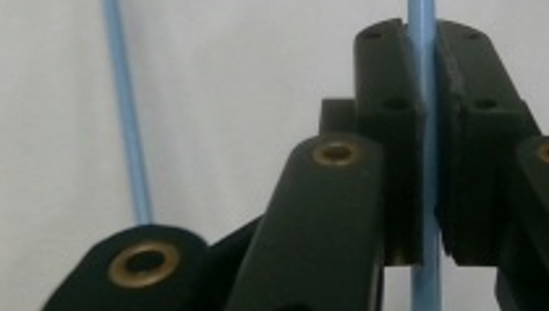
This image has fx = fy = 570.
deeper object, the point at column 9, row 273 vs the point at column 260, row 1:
point at column 260, row 1
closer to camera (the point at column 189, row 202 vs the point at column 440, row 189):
point at column 440, row 189
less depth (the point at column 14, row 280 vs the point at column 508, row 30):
point at column 14, row 280
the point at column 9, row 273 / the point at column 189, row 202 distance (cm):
4.9
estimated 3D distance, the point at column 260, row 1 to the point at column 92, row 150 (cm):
7.2
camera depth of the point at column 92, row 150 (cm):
18.0
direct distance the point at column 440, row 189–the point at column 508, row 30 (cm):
13.1
